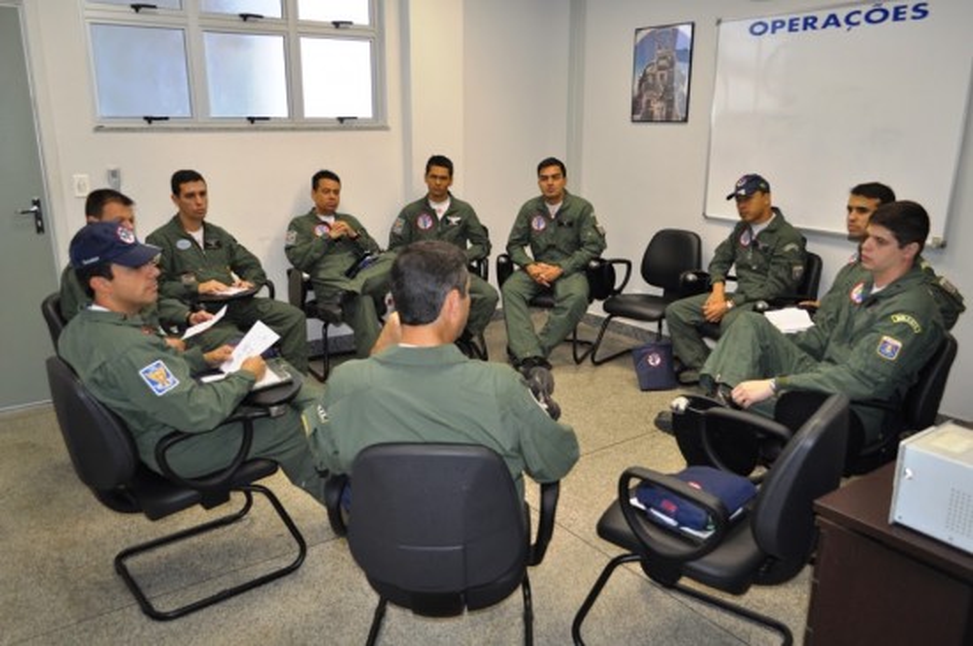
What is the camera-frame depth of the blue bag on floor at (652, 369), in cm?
424.6
